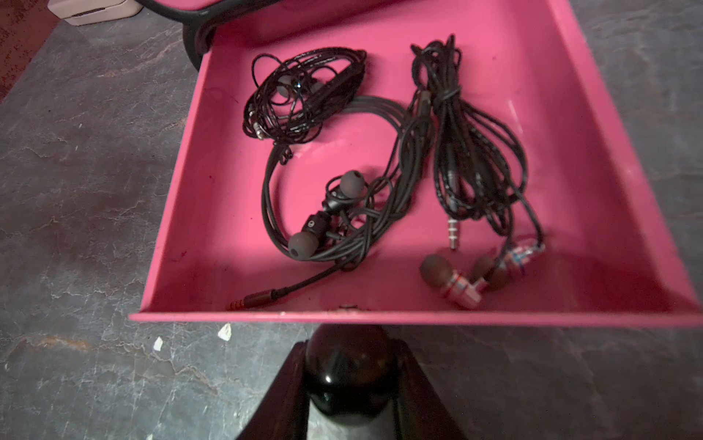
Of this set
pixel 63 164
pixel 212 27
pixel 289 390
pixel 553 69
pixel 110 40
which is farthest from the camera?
pixel 110 40

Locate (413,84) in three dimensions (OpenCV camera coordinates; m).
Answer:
(0.037, -0.066, 0.134)

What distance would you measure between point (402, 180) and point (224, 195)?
0.100 meters

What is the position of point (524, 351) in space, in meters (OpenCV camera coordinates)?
(0.071, 0.051, 0.098)

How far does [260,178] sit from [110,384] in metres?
0.150

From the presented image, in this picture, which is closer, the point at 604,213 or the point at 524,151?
the point at 604,213

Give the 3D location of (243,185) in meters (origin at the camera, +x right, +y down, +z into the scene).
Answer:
(-0.061, -0.017, 0.147)

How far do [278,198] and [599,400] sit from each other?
0.156 meters

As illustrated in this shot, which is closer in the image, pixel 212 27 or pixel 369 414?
pixel 369 414

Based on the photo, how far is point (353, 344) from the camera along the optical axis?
74mm

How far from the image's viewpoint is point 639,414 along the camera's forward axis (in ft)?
0.276

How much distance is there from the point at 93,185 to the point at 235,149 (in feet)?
0.576

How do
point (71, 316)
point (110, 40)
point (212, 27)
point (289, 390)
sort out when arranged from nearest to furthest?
1. point (289, 390)
2. point (212, 27)
3. point (71, 316)
4. point (110, 40)

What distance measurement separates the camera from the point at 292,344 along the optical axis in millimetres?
126

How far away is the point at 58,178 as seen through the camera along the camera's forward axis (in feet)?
0.799

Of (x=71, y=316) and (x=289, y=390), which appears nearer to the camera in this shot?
(x=289, y=390)

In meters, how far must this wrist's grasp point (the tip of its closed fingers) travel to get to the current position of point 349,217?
0.054

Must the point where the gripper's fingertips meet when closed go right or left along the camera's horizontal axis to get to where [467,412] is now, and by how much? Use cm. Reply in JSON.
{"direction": "right", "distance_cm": 4.7}

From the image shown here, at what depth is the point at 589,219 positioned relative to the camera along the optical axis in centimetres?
8.2

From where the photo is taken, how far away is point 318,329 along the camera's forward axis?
82 mm

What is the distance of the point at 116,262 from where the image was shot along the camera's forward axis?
18.2 centimetres

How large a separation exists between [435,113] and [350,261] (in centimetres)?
7.4

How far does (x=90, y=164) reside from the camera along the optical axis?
23.4 centimetres

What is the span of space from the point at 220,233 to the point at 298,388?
0.305 ft

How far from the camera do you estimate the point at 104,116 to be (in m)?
0.254

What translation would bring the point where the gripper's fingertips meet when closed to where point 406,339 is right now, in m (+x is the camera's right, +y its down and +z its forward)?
(0.027, 0.002, 0.016)

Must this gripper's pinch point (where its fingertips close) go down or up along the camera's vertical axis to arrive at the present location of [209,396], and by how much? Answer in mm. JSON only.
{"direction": "down", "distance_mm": 39}
